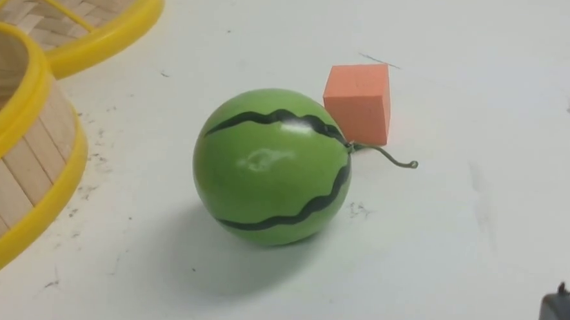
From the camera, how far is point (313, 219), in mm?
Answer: Maybe 272 mm.
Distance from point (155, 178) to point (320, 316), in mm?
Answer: They're about 151 mm apart.
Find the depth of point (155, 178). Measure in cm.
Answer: The depth is 36.4 cm.
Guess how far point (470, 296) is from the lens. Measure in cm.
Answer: 25.4 cm, roughly.
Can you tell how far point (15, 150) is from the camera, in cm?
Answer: Approximately 32.3 cm.
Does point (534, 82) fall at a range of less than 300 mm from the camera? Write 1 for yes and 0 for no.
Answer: 0
